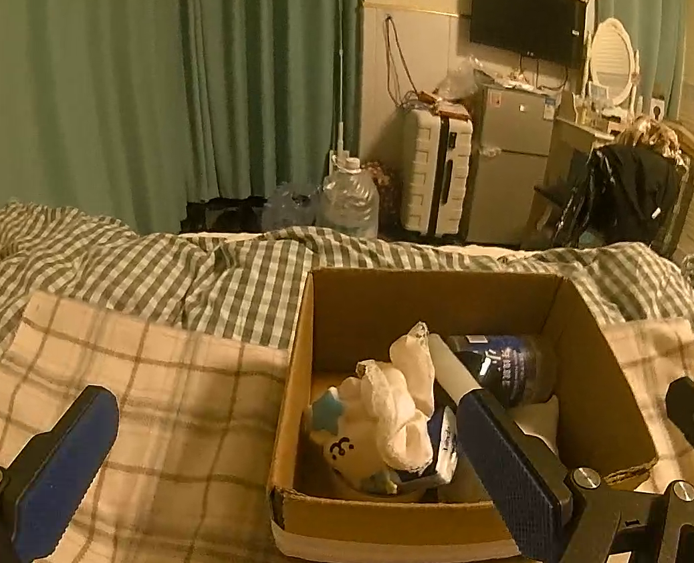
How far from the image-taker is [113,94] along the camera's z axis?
1.086m

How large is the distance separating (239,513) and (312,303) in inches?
6.35

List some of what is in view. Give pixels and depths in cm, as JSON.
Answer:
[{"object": "suitcase", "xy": [436, 173], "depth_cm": 177.5}, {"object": "dark blue-labelled bottle", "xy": [503, 360], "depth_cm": 29.2}, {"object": "small white-and-blue toy", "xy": [343, 444], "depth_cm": 23.1}, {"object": "green checked duvet", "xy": [169, 270], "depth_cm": 42.7}, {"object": "open cardboard box", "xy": [604, 370], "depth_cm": 23.6}]

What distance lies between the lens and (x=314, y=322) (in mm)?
323

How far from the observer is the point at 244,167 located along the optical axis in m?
2.133

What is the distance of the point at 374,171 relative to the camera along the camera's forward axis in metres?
1.870

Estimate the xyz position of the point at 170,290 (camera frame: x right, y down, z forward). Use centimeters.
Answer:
(-18.4, 1.1, 40.2)

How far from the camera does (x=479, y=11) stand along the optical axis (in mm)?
1683

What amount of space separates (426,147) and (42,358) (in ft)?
5.525

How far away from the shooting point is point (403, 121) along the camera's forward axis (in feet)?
6.678

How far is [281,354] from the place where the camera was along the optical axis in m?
0.359

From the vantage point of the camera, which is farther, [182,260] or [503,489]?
[182,260]

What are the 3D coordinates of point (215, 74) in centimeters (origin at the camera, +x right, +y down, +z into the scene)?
(-64.1, -106.0, 182.3)

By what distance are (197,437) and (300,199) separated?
1661 millimetres

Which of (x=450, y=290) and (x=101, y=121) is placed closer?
(x=450, y=290)

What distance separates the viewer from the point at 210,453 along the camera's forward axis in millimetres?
269

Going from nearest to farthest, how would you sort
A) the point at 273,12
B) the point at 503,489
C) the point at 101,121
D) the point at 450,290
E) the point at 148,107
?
the point at 503,489, the point at 450,290, the point at 101,121, the point at 148,107, the point at 273,12

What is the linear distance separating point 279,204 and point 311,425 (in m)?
1.613
